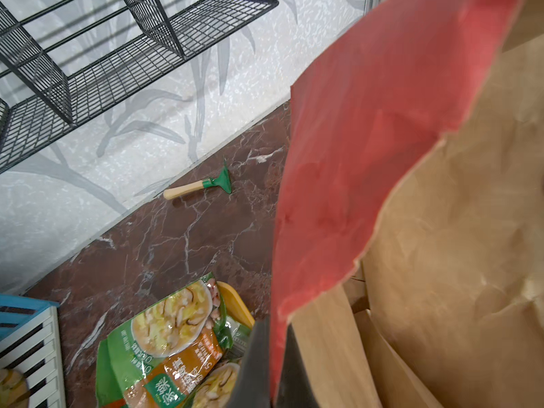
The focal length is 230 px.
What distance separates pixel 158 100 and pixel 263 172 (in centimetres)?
24.9

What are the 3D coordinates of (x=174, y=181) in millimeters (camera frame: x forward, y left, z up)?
(559, 238, 51)

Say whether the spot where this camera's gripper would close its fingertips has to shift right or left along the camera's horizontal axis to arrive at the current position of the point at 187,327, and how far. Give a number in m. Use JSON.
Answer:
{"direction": "left", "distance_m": 0.113}

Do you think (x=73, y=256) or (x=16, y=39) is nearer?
(x=16, y=39)

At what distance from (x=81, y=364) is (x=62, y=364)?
0.038 metres

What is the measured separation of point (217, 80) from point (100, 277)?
458mm

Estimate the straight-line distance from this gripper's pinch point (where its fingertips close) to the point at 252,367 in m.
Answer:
0.029

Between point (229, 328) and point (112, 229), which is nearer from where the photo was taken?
point (229, 328)

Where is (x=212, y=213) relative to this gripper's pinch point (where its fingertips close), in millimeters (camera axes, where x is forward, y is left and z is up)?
(390, 126, 31)

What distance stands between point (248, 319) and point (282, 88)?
539 mm

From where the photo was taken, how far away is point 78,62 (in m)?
0.352

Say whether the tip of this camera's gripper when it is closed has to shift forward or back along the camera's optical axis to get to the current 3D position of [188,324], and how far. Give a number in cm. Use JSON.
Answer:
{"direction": "forward", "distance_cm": 21.2}

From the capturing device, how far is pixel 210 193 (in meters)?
0.512

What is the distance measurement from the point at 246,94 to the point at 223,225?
0.314m

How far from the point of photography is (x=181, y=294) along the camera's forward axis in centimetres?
31.2

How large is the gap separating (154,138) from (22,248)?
0.333 m

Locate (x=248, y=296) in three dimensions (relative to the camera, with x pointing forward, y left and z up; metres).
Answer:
(0.395, 0.040, -0.148)

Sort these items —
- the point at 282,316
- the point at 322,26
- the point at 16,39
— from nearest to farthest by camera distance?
the point at 282,316, the point at 16,39, the point at 322,26

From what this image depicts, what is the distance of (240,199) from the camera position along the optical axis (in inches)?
19.28

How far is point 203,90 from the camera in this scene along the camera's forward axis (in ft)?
1.630

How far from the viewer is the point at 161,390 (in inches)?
11.03

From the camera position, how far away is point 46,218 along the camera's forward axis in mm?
458

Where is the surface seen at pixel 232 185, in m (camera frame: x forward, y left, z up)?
(0.511, 0.088, 0.040)

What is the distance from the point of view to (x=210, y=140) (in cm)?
57.9

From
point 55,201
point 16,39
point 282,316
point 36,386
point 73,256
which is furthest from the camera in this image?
point 73,256

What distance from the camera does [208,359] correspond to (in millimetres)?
308

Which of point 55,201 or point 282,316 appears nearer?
point 282,316
